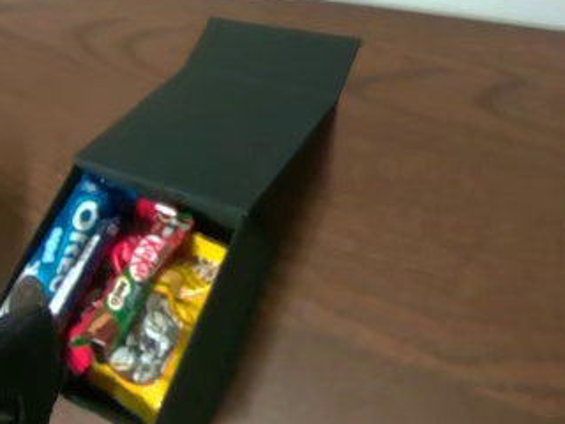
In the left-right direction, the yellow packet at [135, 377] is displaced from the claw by 159 mm to the left.
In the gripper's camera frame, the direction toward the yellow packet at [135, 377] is down.
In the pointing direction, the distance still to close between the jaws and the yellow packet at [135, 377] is 268 mm.
